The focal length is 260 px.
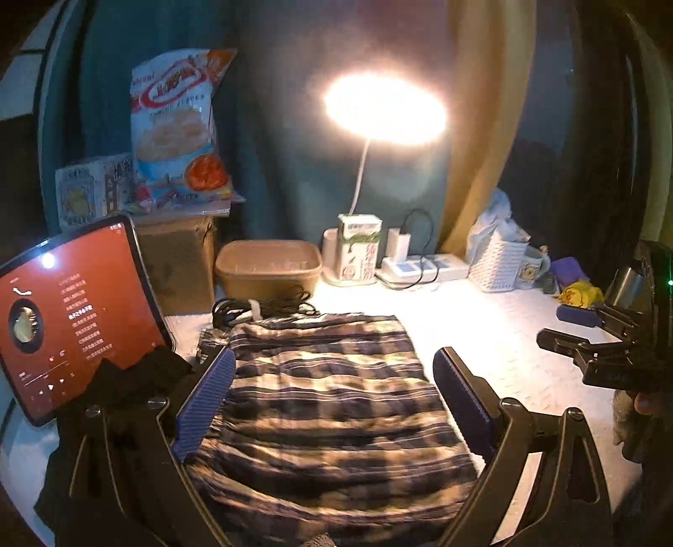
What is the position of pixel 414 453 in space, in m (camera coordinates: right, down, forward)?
(0.062, 0.136, 0.161)

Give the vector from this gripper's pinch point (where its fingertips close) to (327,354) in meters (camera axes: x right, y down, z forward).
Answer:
(-0.007, 0.037, 0.109)

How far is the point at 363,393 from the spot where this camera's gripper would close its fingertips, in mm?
94

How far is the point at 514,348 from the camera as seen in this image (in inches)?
12.68

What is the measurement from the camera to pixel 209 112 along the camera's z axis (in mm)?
290

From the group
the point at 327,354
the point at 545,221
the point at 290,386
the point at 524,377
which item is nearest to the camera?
the point at 290,386

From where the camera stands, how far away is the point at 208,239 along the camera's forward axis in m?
0.301

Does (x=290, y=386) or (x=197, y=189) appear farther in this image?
(x=197, y=189)

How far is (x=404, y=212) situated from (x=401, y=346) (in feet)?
0.867

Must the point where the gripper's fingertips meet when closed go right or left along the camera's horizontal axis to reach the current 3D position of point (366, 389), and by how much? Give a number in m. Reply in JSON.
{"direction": "right", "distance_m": 0.028}

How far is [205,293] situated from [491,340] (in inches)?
16.80

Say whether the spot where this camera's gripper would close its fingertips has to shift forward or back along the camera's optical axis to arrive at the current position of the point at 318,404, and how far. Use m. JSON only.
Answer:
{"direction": "forward", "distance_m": 0.050}

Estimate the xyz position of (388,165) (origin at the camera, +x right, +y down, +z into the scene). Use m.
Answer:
(0.087, -0.181, 0.382)

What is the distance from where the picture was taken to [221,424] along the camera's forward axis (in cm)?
15.6

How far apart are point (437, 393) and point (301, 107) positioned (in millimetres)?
412

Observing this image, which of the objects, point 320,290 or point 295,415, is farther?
point 320,290

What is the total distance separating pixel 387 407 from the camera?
19.6 centimetres

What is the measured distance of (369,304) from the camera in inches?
16.03

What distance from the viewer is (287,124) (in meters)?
0.340

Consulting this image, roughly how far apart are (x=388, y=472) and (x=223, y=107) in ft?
1.659

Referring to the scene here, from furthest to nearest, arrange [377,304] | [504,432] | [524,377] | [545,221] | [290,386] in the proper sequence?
[545,221]
[377,304]
[524,377]
[290,386]
[504,432]

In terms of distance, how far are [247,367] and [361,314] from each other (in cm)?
14.2

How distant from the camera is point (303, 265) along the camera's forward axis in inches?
15.12

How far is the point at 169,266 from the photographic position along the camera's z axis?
286mm

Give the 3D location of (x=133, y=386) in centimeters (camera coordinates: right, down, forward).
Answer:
(-19.6, 10.4, 17.9)

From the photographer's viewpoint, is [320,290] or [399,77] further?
[320,290]

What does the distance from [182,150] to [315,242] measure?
11.18 inches
